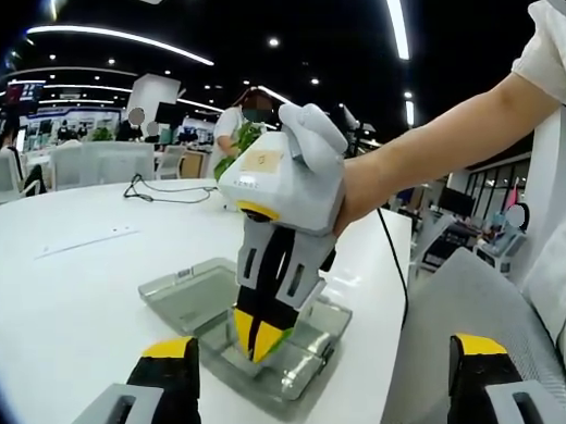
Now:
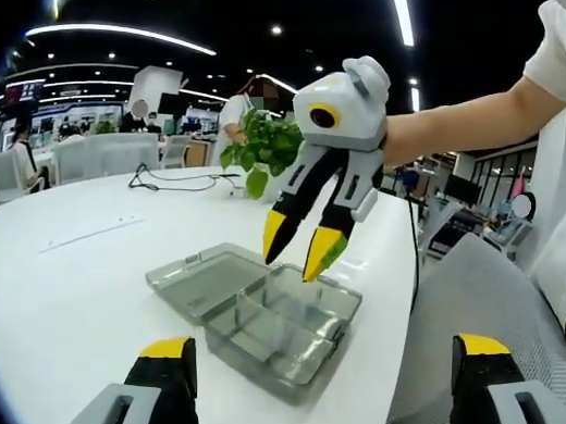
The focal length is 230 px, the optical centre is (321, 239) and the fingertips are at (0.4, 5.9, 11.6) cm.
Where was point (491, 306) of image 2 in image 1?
[483, 320]
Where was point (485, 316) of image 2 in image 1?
[478, 328]
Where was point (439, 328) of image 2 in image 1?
[431, 342]
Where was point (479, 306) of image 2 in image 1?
[471, 320]
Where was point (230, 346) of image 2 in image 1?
[220, 360]
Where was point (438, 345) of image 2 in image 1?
[430, 358]
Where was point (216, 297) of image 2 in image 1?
[207, 312]
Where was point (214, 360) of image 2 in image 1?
[206, 373]
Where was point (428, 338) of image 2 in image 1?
[420, 352]
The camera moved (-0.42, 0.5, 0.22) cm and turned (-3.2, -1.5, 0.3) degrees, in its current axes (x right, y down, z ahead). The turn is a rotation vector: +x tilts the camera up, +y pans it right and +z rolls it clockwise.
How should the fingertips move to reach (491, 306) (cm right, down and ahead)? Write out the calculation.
Same point in image 1: (483, 320)
Lens distortion: too large to triangulate
Depth ≈ 22.2 cm
Right of the camera ≈ 21.4 cm
Down from the camera ≈ 8.4 cm
From the fingertips = (right, down, depth) − fingertips = (21.4, 8.4, 22.2) − (0.4, 5.9, 11.6) = (21.0, 2.5, 10.6) cm
Is that point where the fingertips would close? no
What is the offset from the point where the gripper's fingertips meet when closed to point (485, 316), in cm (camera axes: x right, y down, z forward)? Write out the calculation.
Same point in image 1: (478, 328)
Lens distortion: too large to triangulate
Depth ≈ 21.8 cm
Right of the camera ≈ 20.3 cm
Down from the camera ≈ 9.6 cm
From the fingertips = (right, down, depth) − fingertips = (20.3, 9.6, 21.8) − (0.4, 5.9, 11.6) = (19.9, 3.7, 10.2) cm
Is that point where the fingertips would close? no
